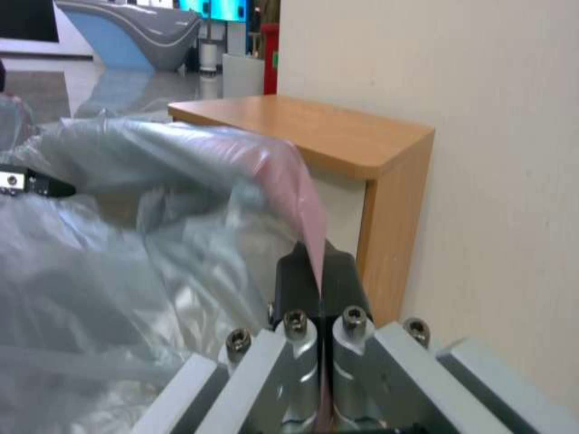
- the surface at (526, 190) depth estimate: 54.5 cm.
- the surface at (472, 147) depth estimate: 57.8 cm.
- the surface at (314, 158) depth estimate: 37.4 cm.
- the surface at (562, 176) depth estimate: 51.1 cm.
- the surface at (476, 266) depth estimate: 62.7 cm.
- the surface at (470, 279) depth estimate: 64.1 cm.
